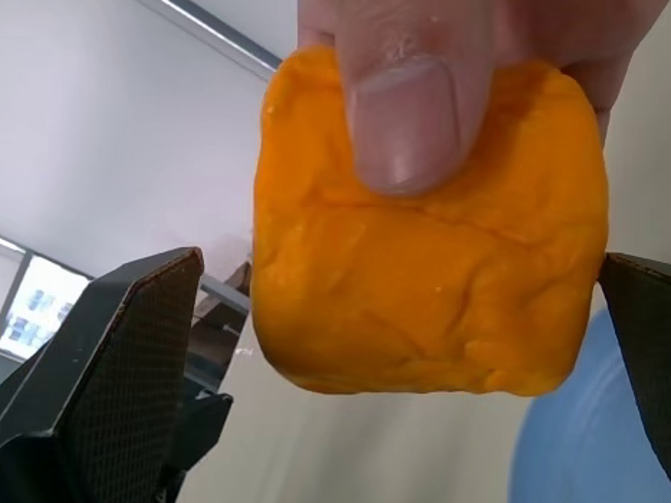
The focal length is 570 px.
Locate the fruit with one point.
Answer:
[430,246]

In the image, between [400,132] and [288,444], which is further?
[288,444]

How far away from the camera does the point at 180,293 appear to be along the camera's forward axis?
9.1 cm

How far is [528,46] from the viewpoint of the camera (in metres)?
0.129

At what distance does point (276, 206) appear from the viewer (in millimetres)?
88

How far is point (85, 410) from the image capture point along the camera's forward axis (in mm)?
62

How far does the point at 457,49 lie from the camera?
7.3cm

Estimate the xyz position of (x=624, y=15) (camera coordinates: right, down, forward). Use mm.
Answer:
(63, -52, 123)

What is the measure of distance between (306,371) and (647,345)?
5.3cm

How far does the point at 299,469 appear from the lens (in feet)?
1.687

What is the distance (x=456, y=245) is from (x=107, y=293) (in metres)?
0.051

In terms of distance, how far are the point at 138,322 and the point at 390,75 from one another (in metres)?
0.047

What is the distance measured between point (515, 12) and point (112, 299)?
0.351 feet

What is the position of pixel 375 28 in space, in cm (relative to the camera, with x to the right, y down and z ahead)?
(0.5, -3.0, 7.6)

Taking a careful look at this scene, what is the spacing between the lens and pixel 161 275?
8.5 centimetres

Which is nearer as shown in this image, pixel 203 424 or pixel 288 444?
pixel 203 424

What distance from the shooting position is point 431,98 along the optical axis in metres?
0.073

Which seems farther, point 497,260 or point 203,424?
point 203,424
